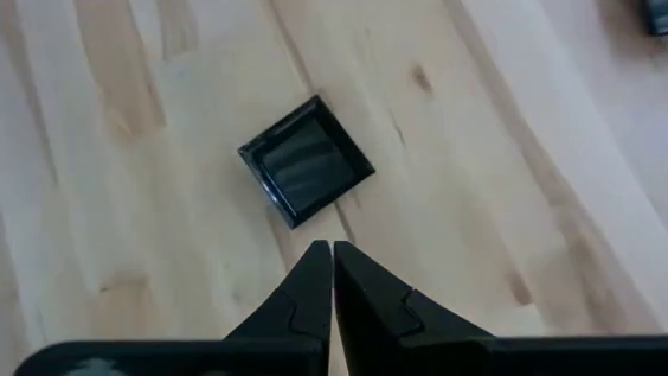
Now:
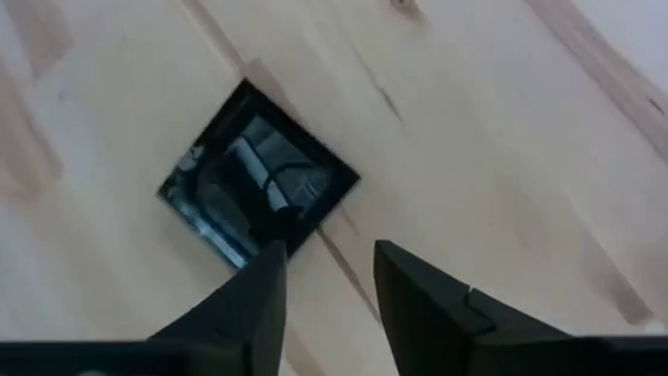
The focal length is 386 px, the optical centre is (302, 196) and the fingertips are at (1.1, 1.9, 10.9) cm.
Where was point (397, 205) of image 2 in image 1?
[390, 197]
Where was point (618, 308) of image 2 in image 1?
[513, 293]
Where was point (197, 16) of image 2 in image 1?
[290, 50]
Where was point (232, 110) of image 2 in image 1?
[300, 113]
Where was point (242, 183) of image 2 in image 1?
[294, 162]
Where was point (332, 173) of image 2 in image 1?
[354, 167]
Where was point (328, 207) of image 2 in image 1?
[346, 187]
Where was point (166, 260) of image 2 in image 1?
[228, 200]
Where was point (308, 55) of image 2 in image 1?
[357, 94]
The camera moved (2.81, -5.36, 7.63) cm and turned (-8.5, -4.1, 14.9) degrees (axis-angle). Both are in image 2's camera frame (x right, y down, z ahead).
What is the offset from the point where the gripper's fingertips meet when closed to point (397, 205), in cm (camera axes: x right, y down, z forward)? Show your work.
Match in image 1: (390, 197)
Lens distortion: small
Corrected for the turn = (390, 197) rotated by (8.5, 4.1, -14.9) degrees = (411, 112)
Shift in y = 112 - 205 = -93 px
Pixels from centre = 112 - 196 = -84 px
Depth = (focal length · move down - pixels from centre · move ahead) / shift = (386 · (-5.36) - (-84) · 7.63) / (-93) = (-2068.96 - (-640.92)) / (-93) = -1428.04 / (-93) = 15.4 cm
Right of the camera = (x - centre x) · depth / focal length = (397 - 302) · 15.4 / 386 = 3.8 cm
Down from the camera = (y - centre y) · depth / focal length = (205 - 196) · 15.4 / 386 = 0.4 cm
Offset = (right, down, depth) - fingertips = (3.8, 0.4, 15.4) - (1.1, 1.9, 10.9) = (2.7, -1.5, 4.5) cm
Would the fingertips close on that exact spot? no
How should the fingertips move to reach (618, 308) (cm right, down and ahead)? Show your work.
Match in image 1: (513, 293)
Lens distortion: small
Corrected for the turn = (513, 293) rotated by (8.5, 4.1, -14.9) degrees = (558, 175)
Shift in y = 175 - 308 = -133 px
Pixels from centre = 175 - 196 = -21 px
Depth = (focal length · move down - pixels from centre · move ahead) / shift = (386 · (-5.36) - (-21) · 7.63) / (-133) = (-2068.96 - (-160.23)) / (-133) = -1908.73 / (-133) = 14.4 cm
Right of the camera ≈ 12.0 cm
Down from the camera ≈ 4.3 cm
Offset = (right, down, depth) - fingertips = (12.0, 4.3, 14.4) - (1.1, 1.9, 10.9) = (10.9, 2.4, 3.5) cm
Would the fingertips close on that exact spot? no
